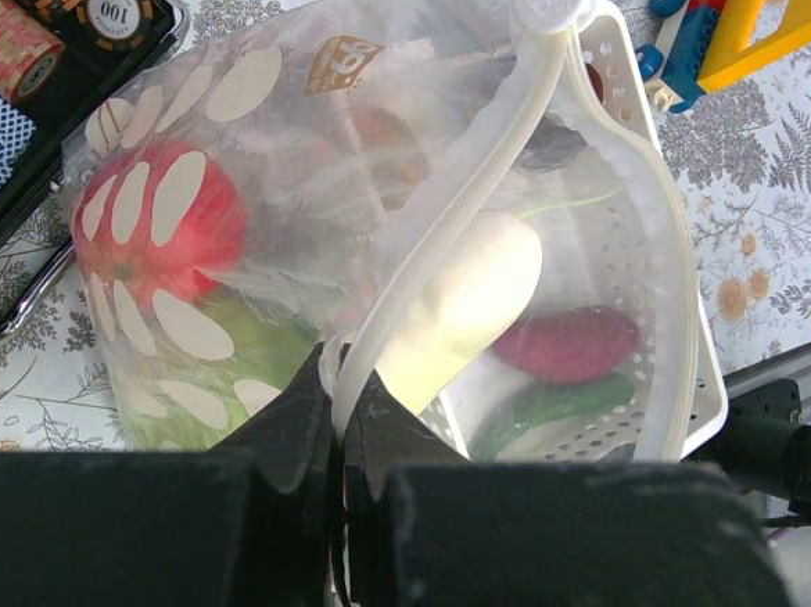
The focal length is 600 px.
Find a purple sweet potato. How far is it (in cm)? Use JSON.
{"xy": [567, 347], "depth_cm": 22.8}
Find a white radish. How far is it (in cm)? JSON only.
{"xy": [473, 298], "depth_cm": 20.2}
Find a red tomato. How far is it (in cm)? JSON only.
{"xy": [147, 190], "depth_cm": 20.7}
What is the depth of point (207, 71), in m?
0.209
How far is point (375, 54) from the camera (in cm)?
15.4
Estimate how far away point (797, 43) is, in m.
0.398
